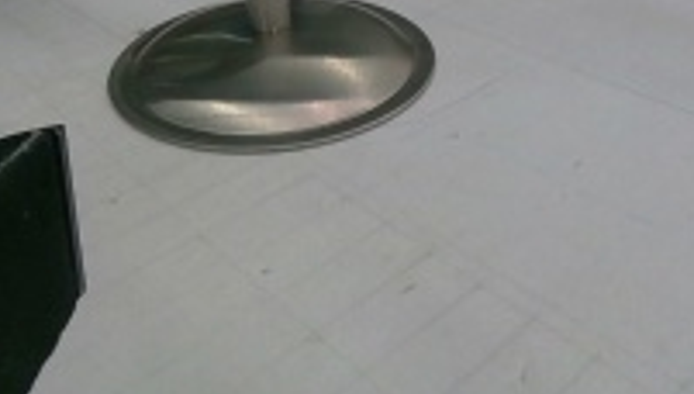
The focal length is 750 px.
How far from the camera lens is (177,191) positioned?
0.872ft

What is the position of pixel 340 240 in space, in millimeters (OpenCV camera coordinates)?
(-2, 13, 241)

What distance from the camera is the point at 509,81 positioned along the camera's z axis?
0.32 meters

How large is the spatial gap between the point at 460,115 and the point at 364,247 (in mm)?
87

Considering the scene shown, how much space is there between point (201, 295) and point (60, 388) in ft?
0.15

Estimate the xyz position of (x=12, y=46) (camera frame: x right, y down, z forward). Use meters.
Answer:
(-0.168, -0.076, 0.367)

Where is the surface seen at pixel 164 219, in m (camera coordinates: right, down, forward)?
(-0.062, 0.007, 0.253)

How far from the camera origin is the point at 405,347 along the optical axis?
206 millimetres

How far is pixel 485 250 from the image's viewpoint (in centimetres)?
23.5

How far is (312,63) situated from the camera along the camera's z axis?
31.8 cm

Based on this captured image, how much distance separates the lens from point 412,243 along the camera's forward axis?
23.9 cm

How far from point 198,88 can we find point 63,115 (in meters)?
0.06

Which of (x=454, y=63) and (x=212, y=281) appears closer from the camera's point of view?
(x=212, y=281)

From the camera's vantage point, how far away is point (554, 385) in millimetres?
195

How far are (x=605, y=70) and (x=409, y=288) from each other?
0.16m

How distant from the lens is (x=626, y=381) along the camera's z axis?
0.638ft

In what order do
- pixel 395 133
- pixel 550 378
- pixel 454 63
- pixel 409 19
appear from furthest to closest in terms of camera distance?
pixel 409 19
pixel 454 63
pixel 395 133
pixel 550 378

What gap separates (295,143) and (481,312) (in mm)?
104

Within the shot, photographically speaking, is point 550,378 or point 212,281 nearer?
point 550,378

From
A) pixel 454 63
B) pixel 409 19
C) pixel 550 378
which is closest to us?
pixel 550 378

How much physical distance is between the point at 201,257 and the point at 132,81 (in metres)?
0.12

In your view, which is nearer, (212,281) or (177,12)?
(212,281)

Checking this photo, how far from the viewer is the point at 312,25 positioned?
13.59 inches
